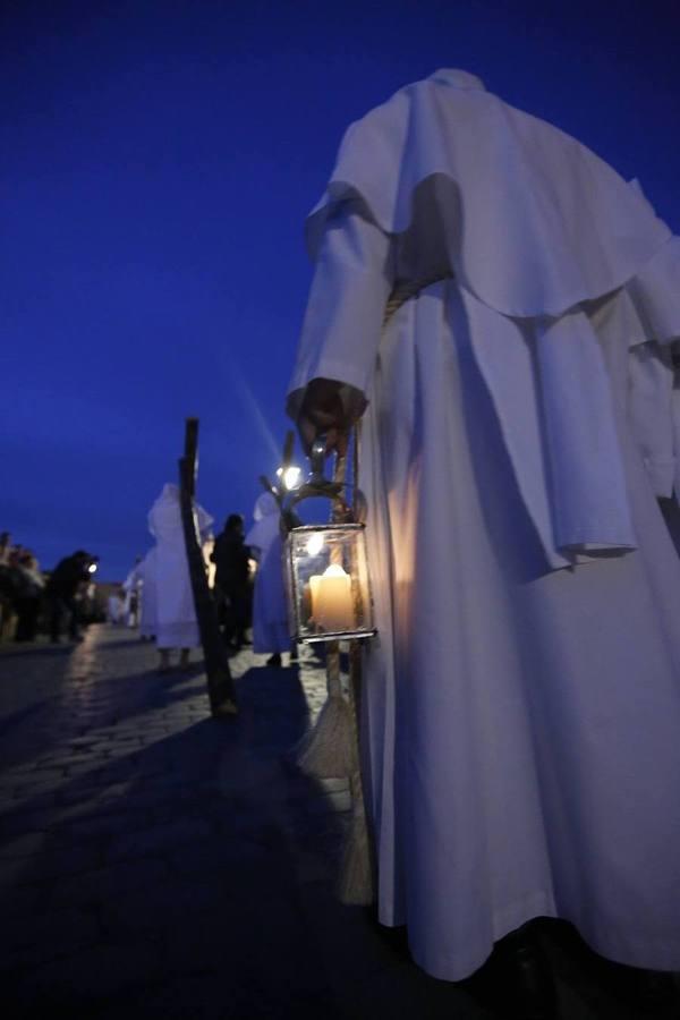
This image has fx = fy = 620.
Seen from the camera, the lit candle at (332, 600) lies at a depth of 115.5 centimeters.
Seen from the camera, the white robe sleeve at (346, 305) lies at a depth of 108.6 centimeters.
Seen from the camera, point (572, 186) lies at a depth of 122.0 centimeters.
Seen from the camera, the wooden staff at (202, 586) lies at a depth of 358.6 centimeters.
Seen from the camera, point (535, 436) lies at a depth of 102.3 centimeters.
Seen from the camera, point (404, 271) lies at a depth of 121.9 centimeters.
